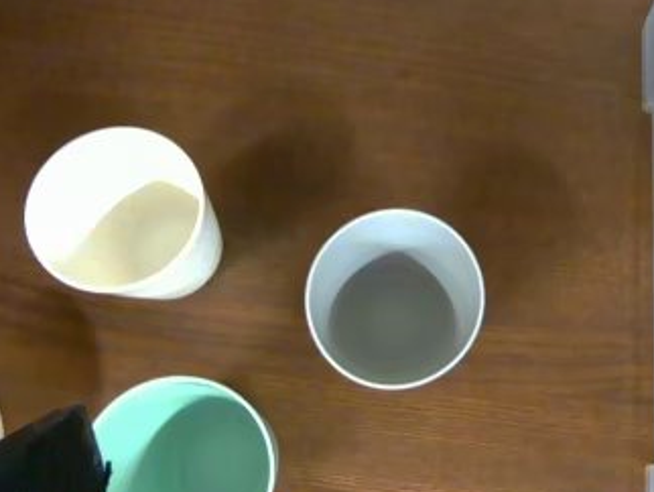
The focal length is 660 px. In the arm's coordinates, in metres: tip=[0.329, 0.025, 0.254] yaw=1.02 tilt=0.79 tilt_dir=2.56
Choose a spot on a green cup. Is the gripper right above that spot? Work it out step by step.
Green cup: pixel (183, 436)
Spot straight below the gripper: (401, 432)
Gap right in the image ~ -0.111 m
Gap up in the image ~ -0.003 m
Image right, in the arm's axes = (cos(yaw), sin(yaw)) = (cos(1.02), sin(1.02)) = (0.523, 0.852)
Image up, in the arm's axes = (-sin(yaw), cos(yaw)) = (-0.852, 0.523)
Move = gap right * image right + gap up * image up = -0.111 * (0.523, 0.852) + (-0.003) * (-0.852, 0.523) = (-0.055, -0.096) m
Goal = tip + move = (0.329, 0.025) + (-0.055, -0.096) = (0.274, -0.071) m
Distance to move = sqrt((-0.055)**2 + (-0.096)**2) = 0.111 m
Lined up (within 0.02 m)? 0.111 >= 0.02, so no
